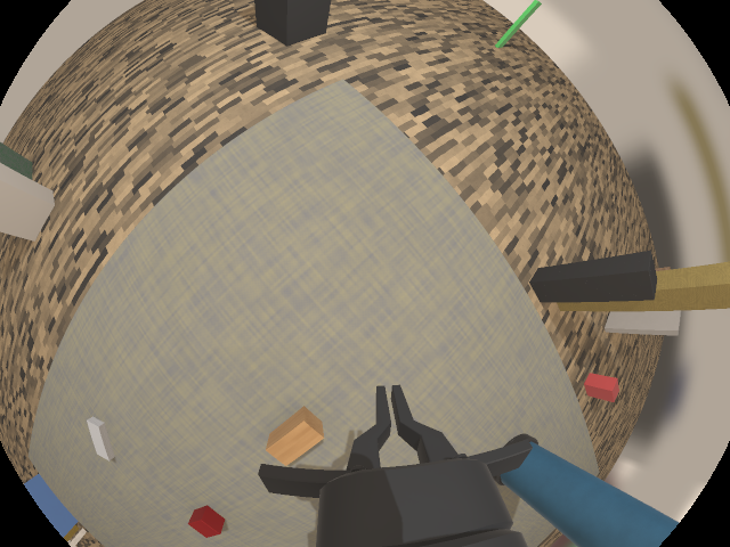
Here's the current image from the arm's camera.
> to reach the block at pixel (294,437) the gripper should move how much each direction in its frame
left by 72 mm / down by 94 mm / forward by 41 mm
> Estimate the left/right move needed to align the gripper with the spot at (427,223).
right by 63 mm
> What up/down adjustment of the end effector, in its own frame, centers it on the spot at (427,223)?
up by 77 mm
> Camera view: the spot at (266,196) left or right of the gripper?
left
> What's the approach distance from the fingertips to the spot at (266,196)?
143 mm
> Give me the side offset to the spot at (334,337), measured from the fingertips.
left by 36 mm
